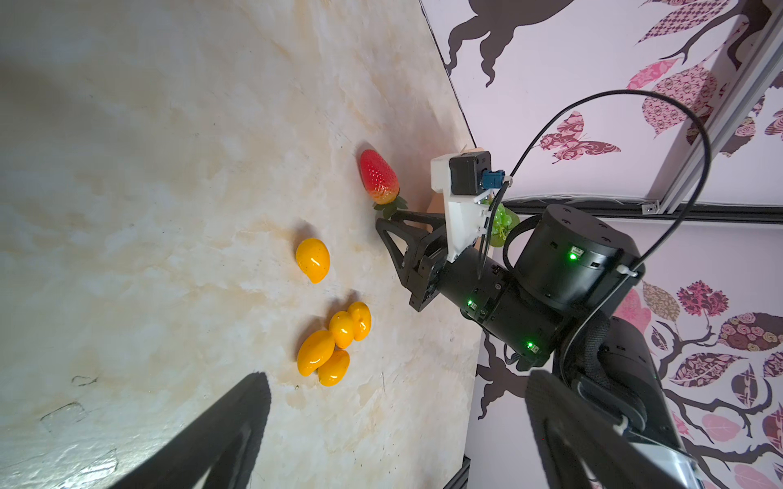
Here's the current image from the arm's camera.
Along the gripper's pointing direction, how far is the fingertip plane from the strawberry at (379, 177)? 22.7 cm.
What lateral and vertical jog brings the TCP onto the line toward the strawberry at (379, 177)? 1.5 cm left, 0.7 cm up.
